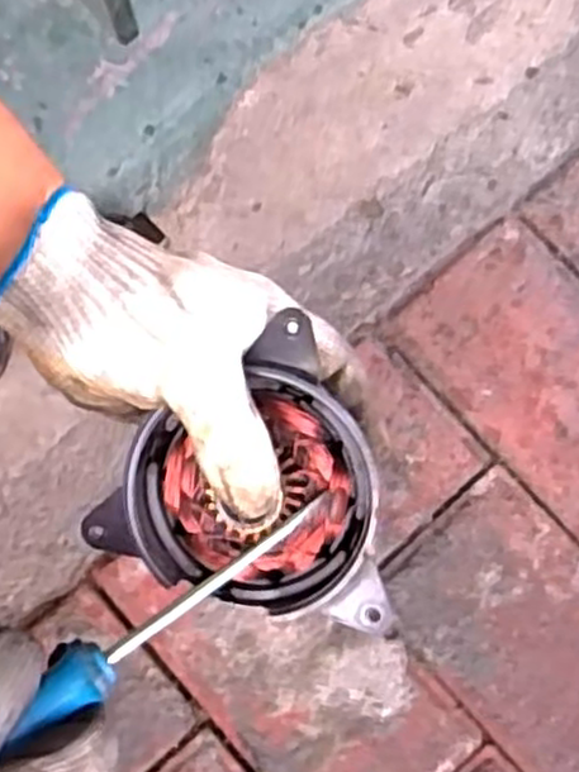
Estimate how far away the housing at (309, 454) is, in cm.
36.0
